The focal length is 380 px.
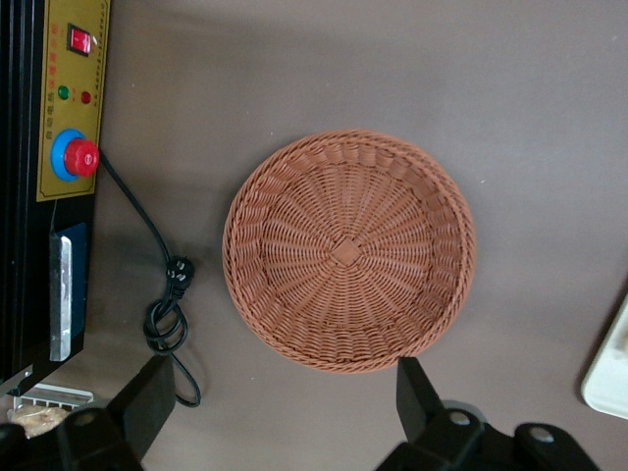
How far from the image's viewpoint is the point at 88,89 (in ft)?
1.40

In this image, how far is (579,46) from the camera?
1.415 feet

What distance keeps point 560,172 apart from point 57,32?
567mm

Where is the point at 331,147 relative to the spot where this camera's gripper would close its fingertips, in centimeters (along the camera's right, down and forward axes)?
(2.8, -15.7, 26.6)

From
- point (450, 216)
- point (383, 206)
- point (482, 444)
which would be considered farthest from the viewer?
point (383, 206)

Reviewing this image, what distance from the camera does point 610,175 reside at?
18.05 inches

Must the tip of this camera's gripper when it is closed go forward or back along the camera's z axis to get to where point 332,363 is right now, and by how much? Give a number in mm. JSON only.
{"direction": "forward", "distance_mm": 304}

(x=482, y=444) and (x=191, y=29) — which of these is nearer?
(x=482, y=444)

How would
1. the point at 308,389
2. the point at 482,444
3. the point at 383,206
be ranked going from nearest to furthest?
1. the point at 482,444
2. the point at 383,206
3. the point at 308,389

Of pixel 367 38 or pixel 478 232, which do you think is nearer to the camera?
pixel 367 38

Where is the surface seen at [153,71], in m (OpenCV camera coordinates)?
(-0.200, -0.207, 0.463)

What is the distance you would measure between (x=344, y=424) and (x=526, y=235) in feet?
1.19

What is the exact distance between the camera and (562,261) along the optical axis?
48.4 centimetres

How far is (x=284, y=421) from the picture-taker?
55.7 centimetres

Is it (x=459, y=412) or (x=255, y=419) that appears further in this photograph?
(x=255, y=419)

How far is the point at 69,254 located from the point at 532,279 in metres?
0.56

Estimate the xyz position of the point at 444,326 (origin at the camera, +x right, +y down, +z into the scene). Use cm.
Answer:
(15.2, 10.2, 45.4)

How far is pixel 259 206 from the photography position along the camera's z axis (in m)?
0.46

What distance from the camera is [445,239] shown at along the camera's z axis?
0.45 m

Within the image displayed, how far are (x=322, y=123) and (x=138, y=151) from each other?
0.24m

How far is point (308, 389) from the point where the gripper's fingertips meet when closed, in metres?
0.41

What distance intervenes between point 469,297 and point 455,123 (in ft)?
0.73

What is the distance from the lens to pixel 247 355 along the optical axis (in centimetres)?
53.8

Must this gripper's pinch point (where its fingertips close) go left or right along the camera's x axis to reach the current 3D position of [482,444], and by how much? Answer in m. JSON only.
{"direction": "right", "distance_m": 0.055}

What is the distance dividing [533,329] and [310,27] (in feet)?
1.56

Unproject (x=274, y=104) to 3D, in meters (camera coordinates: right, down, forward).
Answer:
(-0.052, -0.166, 0.463)

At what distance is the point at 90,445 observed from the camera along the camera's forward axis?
3.63 inches
